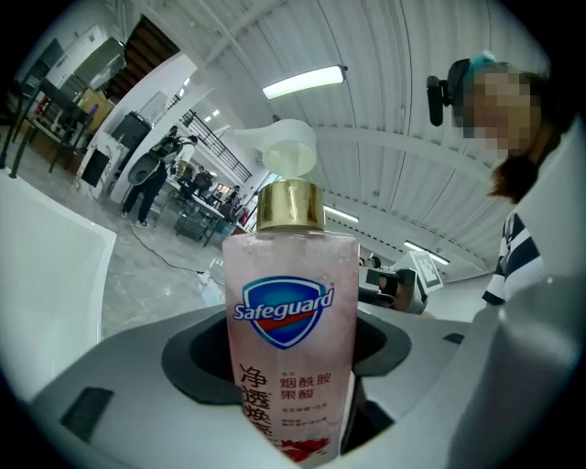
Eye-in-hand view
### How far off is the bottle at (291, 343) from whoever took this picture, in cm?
around 6.9 cm

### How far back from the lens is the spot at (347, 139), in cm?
around 172.4 cm

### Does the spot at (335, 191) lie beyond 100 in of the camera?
yes

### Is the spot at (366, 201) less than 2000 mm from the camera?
no

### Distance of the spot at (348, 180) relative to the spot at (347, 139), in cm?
around 116.7 cm

